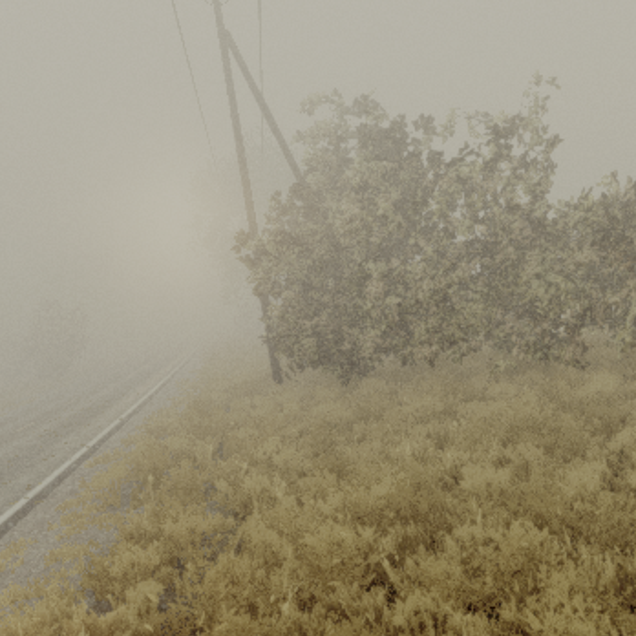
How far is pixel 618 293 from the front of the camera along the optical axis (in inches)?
433

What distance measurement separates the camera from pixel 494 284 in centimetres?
1173

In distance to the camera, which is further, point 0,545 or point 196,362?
point 196,362

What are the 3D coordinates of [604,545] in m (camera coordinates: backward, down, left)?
(-4.84, 1.94, -2.44)

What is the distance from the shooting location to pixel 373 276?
12.3 meters

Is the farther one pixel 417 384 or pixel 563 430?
pixel 417 384

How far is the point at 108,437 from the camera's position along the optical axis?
1535 centimetres

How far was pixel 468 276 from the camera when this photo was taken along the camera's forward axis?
12.3 m

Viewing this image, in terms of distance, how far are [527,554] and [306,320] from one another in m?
9.91

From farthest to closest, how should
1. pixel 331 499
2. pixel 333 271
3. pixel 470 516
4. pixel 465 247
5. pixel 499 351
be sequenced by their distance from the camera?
pixel 333 271, pixel 499 351, pixel 465 247, pixel 331 499, pixel 470 516

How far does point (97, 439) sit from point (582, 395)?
11.7 m

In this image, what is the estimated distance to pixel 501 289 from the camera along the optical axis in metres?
11.6

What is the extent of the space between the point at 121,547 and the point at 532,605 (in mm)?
4175

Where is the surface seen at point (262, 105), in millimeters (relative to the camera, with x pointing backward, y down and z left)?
(-17471, -6247, 1606)

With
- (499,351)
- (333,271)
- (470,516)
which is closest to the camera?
(470,516)

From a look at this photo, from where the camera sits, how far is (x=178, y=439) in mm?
11273

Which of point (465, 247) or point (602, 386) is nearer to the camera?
point (602, 386)

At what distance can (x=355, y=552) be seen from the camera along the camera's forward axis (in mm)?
5132

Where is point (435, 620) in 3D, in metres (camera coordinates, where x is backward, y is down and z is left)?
(-4.36, 2.31, -0.90)

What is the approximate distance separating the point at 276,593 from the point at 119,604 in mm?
1763

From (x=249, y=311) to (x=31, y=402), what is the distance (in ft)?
98.4

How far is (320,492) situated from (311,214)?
10051mm

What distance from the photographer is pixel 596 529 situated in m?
4.75
